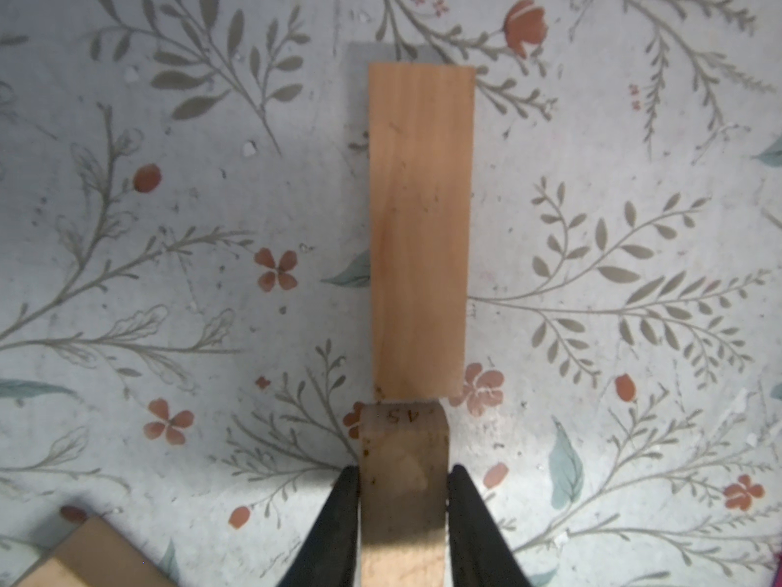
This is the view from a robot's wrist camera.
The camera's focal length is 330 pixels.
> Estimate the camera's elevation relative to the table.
It's 3.6 inches up.
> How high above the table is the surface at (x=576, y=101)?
Its height is 0.0 inches.
